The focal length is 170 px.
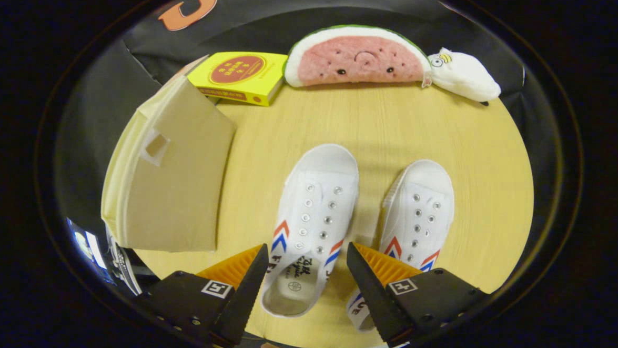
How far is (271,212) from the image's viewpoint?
215 mm

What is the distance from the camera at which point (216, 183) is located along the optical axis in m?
0.24

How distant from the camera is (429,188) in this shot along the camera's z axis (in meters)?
0.15

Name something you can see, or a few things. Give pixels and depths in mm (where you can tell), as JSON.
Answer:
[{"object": "small white plush", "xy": [463, 77]}, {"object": "watermelon-slice plush", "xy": [355, 59], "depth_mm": 210}, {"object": "beige storage box", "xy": [171, 175]}, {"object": "yellow carton", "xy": [240, 77], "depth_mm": 281}]

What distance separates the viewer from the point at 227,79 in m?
0.28

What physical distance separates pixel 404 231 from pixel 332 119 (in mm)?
215

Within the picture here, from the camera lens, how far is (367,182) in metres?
0.21

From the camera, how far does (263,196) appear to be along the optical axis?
0.747 ft

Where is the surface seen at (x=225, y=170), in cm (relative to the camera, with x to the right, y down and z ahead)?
(-14.0, -0.6, 26.2)

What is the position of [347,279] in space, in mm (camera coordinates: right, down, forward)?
(47, 149, 164)

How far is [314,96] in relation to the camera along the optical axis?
0.29 metres

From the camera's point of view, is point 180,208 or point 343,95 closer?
point 180,208

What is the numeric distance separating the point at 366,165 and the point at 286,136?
13.6 centimetres

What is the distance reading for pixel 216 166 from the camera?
0.800ft

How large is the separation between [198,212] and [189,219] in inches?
0.80

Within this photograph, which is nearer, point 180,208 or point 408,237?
point 408,237

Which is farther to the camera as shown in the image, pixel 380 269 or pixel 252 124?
pixel 252 124

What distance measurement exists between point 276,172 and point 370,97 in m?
0.23
